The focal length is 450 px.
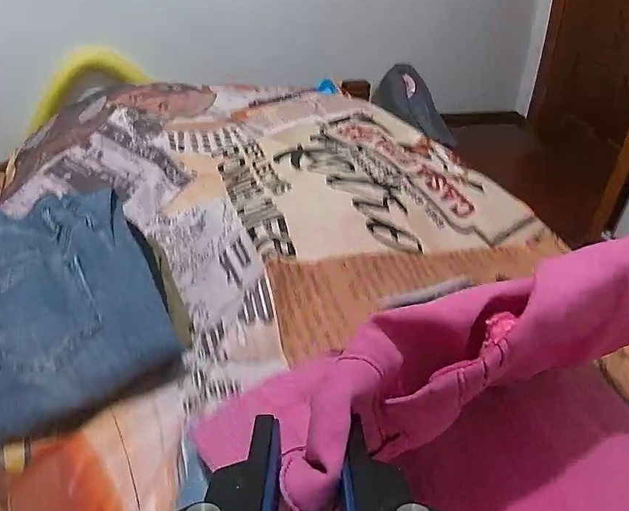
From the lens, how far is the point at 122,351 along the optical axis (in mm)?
320

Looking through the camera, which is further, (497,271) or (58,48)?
(58,48)

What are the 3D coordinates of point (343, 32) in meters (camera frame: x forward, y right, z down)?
(1.646, 0.116, -0.897)

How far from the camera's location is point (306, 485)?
10.3cm

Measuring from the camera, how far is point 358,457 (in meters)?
0.097

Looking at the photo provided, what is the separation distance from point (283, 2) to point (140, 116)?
106.2 centimetres

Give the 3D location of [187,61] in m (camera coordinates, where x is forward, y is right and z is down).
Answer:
(1.455, -0.440, -0.699)

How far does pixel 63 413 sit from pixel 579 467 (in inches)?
15.06

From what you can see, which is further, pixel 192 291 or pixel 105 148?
pixel 105 148

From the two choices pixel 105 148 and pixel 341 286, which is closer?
pixel 341 286

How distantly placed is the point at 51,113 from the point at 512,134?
6.981 ft

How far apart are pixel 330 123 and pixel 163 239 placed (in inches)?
12.62

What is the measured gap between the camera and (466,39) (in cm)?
189.1

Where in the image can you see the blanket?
(562, 487)

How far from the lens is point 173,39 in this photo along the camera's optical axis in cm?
137.8

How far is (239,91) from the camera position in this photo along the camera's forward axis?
31.58 inches

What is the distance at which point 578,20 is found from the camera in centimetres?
171.0

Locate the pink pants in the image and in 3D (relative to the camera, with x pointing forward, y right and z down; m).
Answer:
(542,321), at (0.148, 0.083, 0.022)

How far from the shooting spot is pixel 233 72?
61.41 inches
